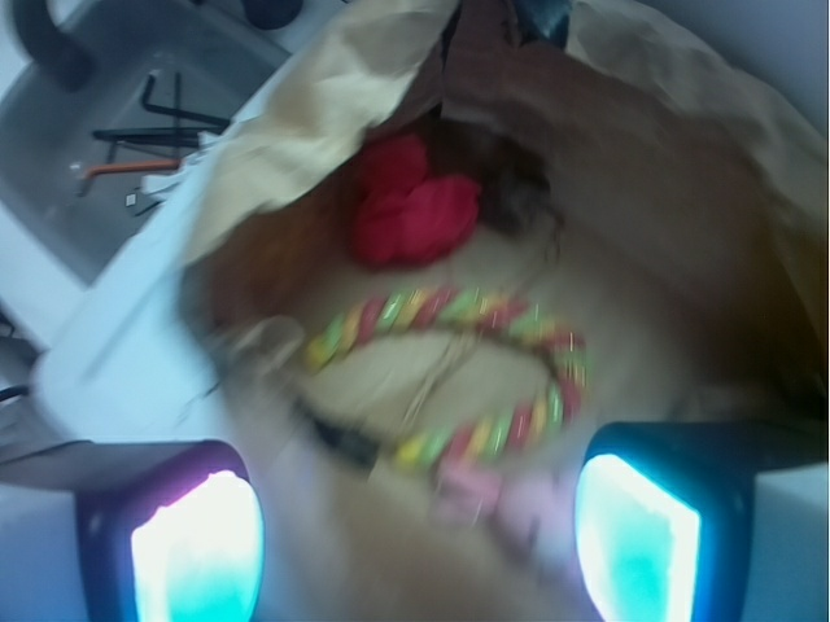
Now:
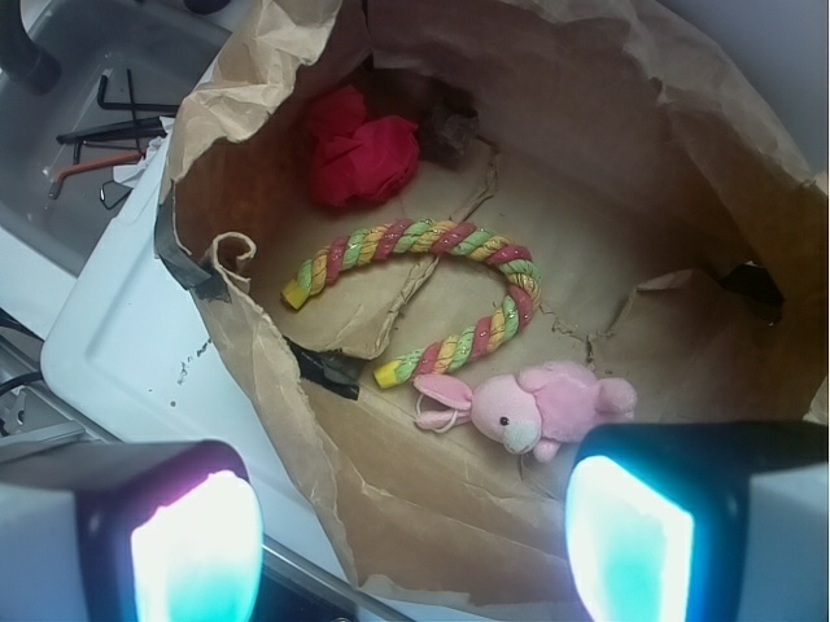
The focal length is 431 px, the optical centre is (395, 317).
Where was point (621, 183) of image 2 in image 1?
[695, 279]
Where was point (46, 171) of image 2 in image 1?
[75, 166]
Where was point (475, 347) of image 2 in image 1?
[511, 437]
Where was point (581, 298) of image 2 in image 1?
[633, 399]
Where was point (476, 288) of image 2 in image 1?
[519, 373]
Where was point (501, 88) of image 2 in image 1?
[578, 158]
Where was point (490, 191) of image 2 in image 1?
[549, 266]
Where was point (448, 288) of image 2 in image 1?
[487, 370]
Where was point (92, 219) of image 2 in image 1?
[115, 224]
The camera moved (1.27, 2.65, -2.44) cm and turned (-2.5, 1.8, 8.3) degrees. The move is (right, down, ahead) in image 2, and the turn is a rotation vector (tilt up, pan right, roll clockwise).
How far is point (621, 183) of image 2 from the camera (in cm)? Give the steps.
In image 1: (695, 279)
Lens distortion: too large to triangulate
Depth ≈ 24.0 cm
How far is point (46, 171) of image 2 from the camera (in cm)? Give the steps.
In image 1: (75, 166)
Lens distortion: too large to triangulate
Depth ≈ 33.2 cm
